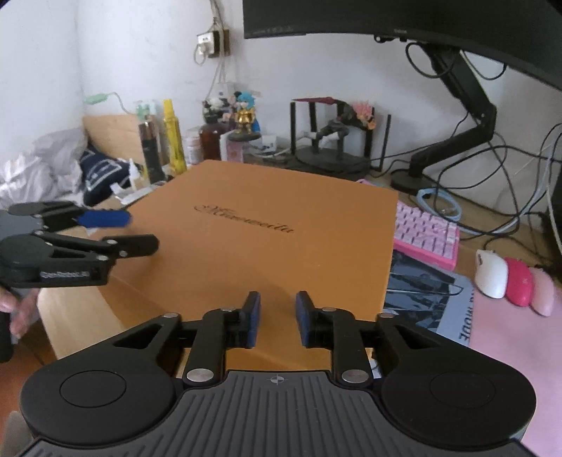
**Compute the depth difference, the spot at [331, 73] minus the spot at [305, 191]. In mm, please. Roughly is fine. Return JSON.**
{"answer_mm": 318}

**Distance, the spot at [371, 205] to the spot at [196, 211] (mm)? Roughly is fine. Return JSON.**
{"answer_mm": 177}

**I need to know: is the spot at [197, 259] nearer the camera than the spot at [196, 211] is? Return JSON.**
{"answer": true}

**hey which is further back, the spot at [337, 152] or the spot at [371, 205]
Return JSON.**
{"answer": "spot at [337, 152]"}

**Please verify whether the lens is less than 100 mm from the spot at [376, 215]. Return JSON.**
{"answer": false}

